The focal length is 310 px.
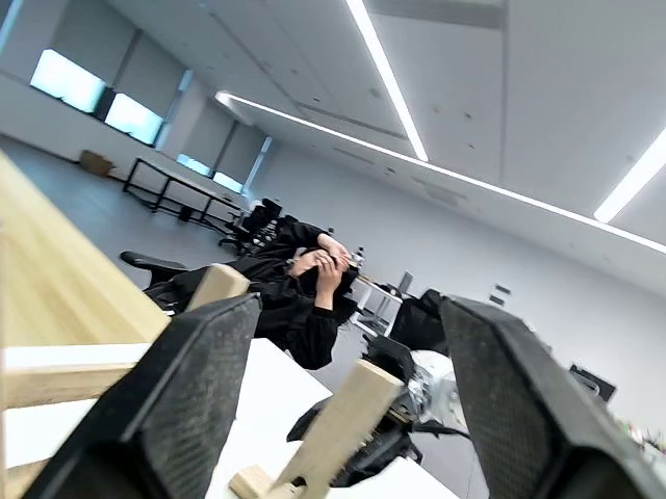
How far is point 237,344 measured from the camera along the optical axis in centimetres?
8.3

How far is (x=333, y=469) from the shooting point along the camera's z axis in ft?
0.747

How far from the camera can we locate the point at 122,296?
2.205 ft

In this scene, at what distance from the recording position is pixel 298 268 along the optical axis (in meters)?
1.069

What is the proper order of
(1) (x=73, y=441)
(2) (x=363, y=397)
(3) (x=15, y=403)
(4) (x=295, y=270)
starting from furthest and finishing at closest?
(4) (x=295, y=270) > (3) (x=15, y=403) > (2) (x=363, y=397) > (1) (x=73, y=441)

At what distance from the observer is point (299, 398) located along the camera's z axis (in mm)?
634

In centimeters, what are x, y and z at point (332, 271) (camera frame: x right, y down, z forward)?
(-3.2, -0.4, 105.1)

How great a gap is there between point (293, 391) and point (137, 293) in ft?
1.407

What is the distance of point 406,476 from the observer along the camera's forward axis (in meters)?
0.577

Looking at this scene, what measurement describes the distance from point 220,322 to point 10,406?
432mm

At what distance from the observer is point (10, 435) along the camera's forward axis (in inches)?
11.77

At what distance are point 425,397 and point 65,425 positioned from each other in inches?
15.29

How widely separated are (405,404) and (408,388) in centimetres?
1.5

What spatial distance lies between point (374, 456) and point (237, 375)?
7.77 inches

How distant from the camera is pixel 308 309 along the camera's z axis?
3.486ft

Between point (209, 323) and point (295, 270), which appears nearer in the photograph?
point (209, 323)

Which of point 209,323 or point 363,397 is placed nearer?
point 209,323

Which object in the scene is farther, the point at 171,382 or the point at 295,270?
the point at 295,270

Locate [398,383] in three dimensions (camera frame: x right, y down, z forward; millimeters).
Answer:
(40, 80, 228)

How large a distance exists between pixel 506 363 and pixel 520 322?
1.3cm

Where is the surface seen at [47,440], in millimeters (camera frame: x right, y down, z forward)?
(-301, 170, 316)

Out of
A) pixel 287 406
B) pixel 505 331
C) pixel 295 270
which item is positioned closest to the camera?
pixel 505 331

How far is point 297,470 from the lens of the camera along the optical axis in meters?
0.238
